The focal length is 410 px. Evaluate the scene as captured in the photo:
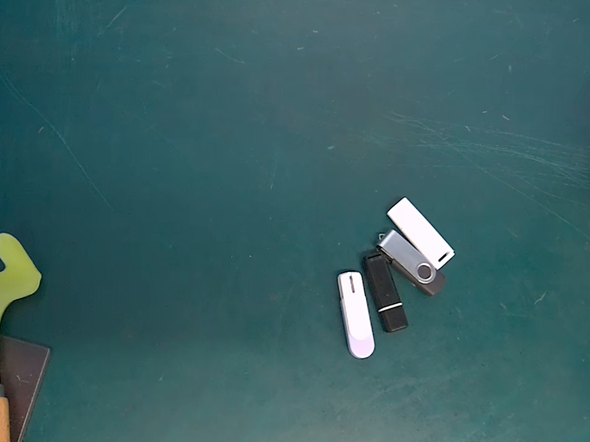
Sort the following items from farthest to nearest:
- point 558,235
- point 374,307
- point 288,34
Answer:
point 288,34 > point 558,235 > point 374,307

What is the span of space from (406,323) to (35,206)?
286 mm

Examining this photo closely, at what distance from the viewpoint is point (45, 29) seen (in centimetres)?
34.6

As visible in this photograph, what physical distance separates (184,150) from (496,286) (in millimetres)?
258

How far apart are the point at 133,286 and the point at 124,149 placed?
0.103 metres

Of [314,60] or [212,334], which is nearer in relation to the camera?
[212,334]

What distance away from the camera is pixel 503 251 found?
33.0cm

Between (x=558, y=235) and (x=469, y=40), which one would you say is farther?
(x=469, y=40)

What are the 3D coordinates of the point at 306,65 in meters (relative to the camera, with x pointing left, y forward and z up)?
(-0.007, 0.361, 0.118)

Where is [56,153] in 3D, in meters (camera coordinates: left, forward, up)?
(0.185, 0.314, 0.048)

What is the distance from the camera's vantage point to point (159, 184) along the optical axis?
0.316 metres

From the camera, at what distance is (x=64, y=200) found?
0.997ft

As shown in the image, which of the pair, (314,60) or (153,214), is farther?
(314,60)

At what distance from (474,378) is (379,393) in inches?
2.77

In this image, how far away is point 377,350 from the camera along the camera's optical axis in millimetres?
296

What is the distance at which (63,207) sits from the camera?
11.89 inches

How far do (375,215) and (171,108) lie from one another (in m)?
0.180

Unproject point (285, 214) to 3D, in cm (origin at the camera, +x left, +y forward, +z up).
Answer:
(0.9, 31.9, 0.3)

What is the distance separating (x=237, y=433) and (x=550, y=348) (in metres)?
0.236

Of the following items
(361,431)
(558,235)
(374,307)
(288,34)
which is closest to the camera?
(361,431)

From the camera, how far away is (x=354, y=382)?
0.287 meters

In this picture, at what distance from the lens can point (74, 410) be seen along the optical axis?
26.0cm

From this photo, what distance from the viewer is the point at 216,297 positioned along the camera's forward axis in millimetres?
294
